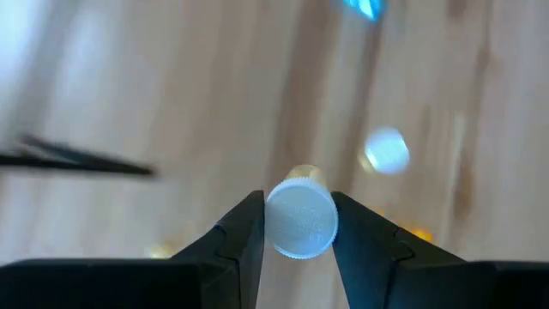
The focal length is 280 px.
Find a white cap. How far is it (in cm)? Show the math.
Pixel: (300, 205)
Opposite edges: (301, 178), (301, 258)
Span in the image = 258 - 178 = 80 px
Physical span ≈ 2.6 cm
Distance from the camera = focal length * physical span / span in the image = 280 * 2.6 / 80 = 9.1 cm
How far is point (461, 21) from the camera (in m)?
0.271
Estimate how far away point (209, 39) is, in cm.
30.1
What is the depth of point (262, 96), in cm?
28.5
